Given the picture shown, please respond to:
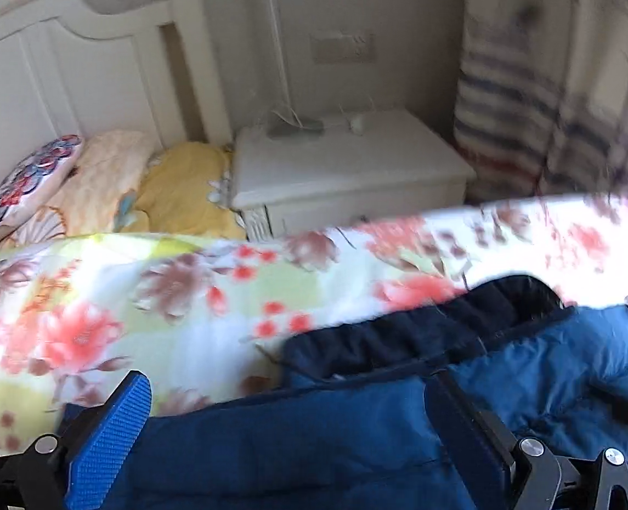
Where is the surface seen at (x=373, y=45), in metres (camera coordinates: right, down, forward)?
(0.177, -0.586, 0.807)

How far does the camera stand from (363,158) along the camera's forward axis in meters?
0.711

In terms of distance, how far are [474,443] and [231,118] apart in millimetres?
955

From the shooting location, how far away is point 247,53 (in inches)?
30.37

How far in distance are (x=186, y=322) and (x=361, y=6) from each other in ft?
2.954

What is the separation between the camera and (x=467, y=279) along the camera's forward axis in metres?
0.259

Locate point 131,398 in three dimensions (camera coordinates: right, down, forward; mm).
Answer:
(-57, 45, 89)

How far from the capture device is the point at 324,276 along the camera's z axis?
0.894 ft

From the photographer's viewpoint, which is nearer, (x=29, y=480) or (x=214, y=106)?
(x=29, y=480)

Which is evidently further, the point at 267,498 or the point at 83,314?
the point at 83,314

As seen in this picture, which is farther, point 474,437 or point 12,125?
point 12,125

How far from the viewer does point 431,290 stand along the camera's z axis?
0.832ft

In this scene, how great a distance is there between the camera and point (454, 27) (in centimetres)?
77.5

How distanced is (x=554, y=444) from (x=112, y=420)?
0.587ft

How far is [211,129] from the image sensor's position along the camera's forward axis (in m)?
0.859

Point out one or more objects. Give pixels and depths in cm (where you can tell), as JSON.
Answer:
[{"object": "white headboard", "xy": [7, 62]}, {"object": "dark ribbed band", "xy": [419, 335]}, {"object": "striped curtain", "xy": [518, 101], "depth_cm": 61.0}, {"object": "floral bedspread", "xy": [62, 315], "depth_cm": 23.7}, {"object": "white nightstand", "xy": [348, 166], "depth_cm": 69.0}, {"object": "blue padded jacket", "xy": [310, 468], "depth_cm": 12.4}]

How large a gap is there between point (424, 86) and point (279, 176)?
58.4 cm

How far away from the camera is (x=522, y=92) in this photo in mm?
593
